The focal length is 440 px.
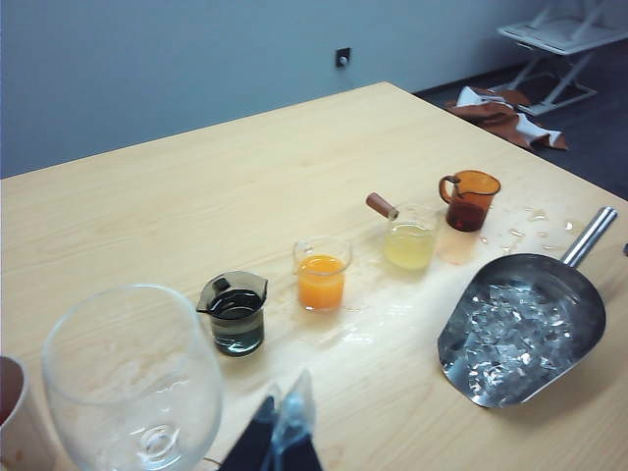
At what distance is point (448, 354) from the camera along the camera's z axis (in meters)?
0.43

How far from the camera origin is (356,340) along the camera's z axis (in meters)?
0.44

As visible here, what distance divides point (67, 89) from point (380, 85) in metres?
1.21

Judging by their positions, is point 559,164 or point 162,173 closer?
point 162,173

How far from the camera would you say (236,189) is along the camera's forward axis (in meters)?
0.64

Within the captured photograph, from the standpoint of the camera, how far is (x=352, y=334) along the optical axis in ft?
1.48

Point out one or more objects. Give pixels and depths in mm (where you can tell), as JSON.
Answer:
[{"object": "goblet", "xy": [133, 383]}, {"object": "scoop", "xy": [526, 329], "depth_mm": 429}]

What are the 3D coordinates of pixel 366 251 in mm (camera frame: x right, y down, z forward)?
(54, 18, 547)

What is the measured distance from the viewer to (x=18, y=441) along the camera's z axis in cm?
28.7

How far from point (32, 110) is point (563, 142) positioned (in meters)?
2.43

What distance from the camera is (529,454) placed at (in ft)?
1.19

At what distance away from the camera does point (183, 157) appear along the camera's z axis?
70.0 cm

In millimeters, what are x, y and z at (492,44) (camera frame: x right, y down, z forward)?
(1144, -1296, 3020)

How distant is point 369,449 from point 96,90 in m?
1.69

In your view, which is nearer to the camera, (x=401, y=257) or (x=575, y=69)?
(x=401, y=257)

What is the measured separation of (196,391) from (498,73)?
11.579ft

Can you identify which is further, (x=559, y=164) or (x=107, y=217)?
(x=559, y=164)

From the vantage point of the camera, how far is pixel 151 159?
0.69 m
